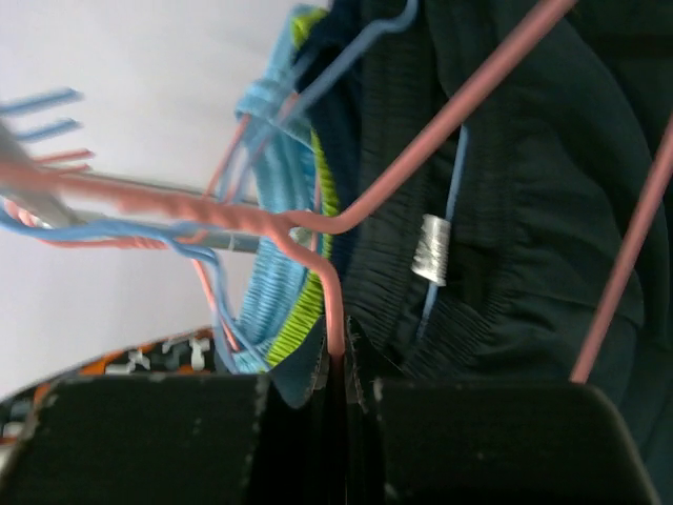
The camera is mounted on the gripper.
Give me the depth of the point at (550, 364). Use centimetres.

26

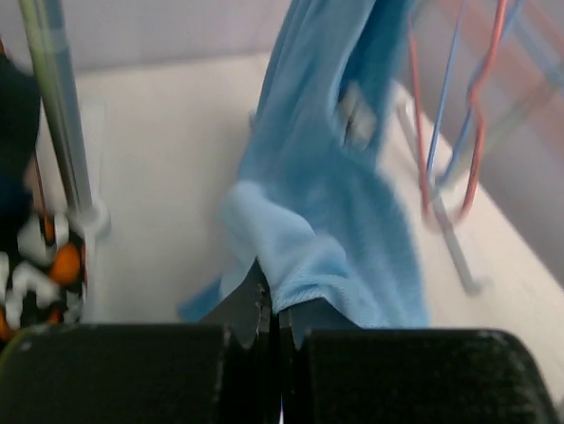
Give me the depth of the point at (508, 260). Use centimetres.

60

